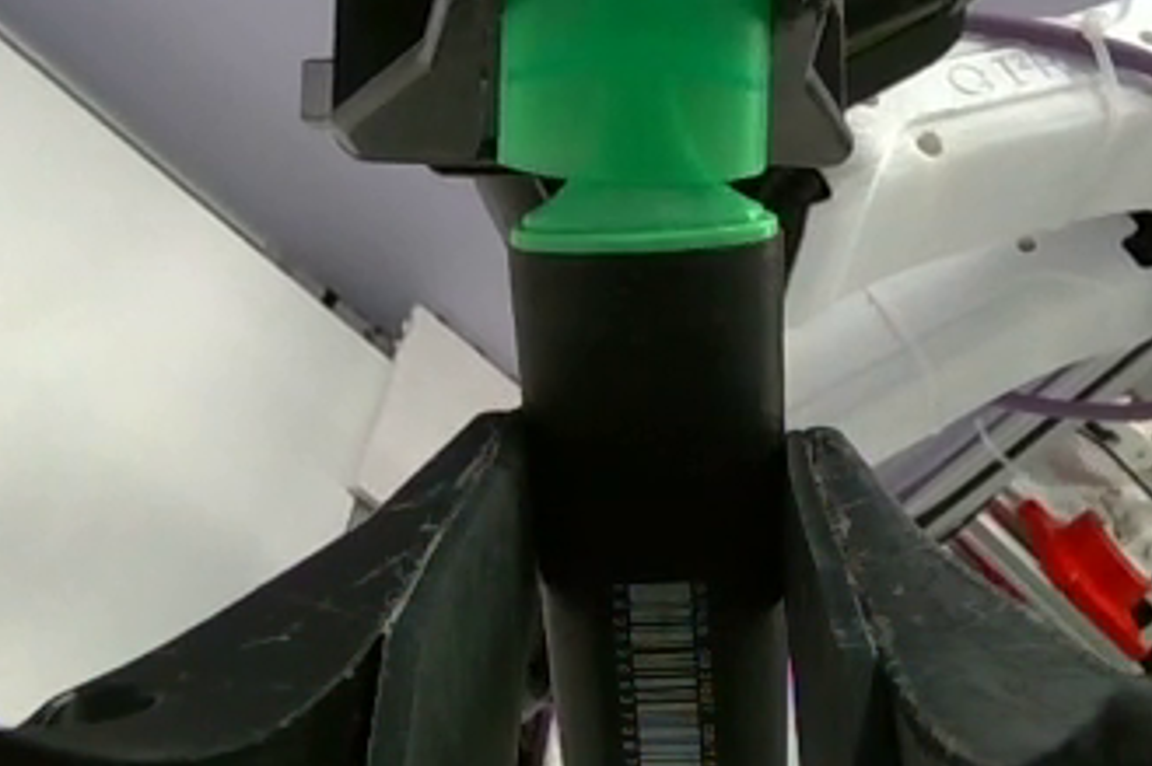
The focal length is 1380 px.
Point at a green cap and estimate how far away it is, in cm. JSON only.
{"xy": [635, 43], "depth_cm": 12.7}
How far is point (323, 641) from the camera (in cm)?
8.5
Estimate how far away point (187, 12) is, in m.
0.698
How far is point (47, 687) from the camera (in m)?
0.416
